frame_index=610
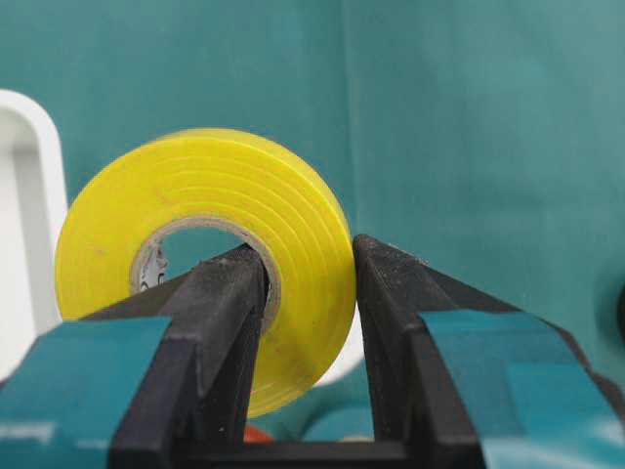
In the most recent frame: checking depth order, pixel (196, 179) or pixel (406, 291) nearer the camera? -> Pixel (406, 291)
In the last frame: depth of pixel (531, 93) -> Approx. 366 millimetres
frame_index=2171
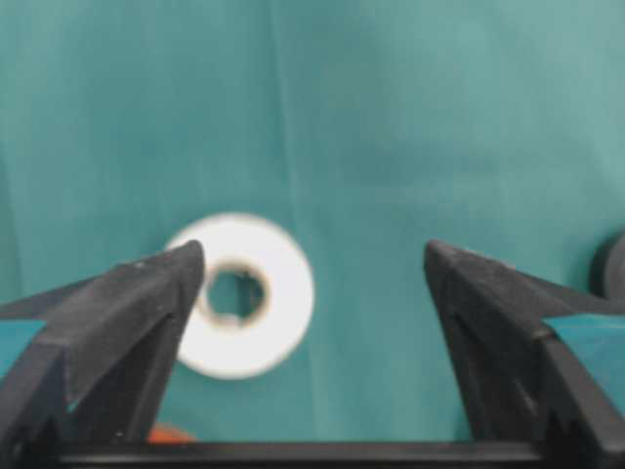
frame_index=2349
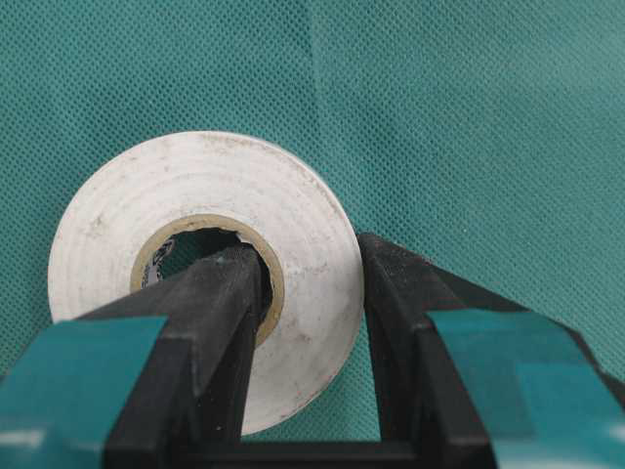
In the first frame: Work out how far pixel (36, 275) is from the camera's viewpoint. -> Approx. 366 millimetres
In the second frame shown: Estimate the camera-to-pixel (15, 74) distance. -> Approx. 330 millimetres
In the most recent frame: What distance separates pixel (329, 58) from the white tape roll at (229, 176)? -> Approx. 43 millimetres
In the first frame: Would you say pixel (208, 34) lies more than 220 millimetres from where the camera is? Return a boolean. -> True
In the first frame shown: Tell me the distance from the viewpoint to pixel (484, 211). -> Approx. 367 millimetres
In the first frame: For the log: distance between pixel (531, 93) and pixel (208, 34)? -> Approx. 193 millimetres
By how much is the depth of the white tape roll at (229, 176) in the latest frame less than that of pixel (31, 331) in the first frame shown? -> 236 millimetres
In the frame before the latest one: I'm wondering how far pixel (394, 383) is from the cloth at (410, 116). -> Approx. 141 millimetres
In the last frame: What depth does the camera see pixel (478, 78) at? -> Approx. 154 millimetres
